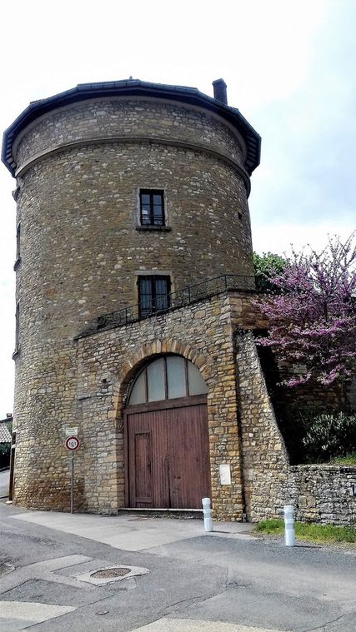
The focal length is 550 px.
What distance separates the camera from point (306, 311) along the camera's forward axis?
13.0m

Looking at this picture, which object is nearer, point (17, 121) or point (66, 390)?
point (66, 390)

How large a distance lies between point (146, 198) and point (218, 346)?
7.58 m

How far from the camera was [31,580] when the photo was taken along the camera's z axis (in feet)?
25.2

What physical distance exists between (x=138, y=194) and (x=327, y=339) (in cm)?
865

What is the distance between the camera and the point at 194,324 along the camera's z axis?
13.5 m

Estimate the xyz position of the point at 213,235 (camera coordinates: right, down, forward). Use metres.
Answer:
(1.24, -2.79, 18.89)

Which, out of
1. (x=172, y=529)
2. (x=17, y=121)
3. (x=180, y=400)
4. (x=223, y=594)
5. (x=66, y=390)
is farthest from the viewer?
(x=17, y=121)

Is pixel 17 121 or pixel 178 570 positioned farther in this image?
pixel 17 121

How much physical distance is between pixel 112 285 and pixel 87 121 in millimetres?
5952

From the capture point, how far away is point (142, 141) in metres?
18.6

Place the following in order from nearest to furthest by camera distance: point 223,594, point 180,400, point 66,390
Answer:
1. point 223,594
2. point 180,400
3. point 66,390

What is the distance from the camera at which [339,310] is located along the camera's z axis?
1286 centimetres

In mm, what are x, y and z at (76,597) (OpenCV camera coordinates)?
(-1246, 3450, 6705)

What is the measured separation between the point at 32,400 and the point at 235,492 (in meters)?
8.56

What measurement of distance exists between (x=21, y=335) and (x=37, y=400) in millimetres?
2720

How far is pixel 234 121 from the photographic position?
67.3 ft

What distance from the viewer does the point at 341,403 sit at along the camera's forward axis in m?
13.3

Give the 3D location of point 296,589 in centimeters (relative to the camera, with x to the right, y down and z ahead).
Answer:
(137, 317, 636)

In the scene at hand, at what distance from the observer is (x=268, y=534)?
10060 millimetres

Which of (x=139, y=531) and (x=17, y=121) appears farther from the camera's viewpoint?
(x=17, y=121)

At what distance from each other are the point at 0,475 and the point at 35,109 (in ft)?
68.9

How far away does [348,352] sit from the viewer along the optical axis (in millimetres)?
12452
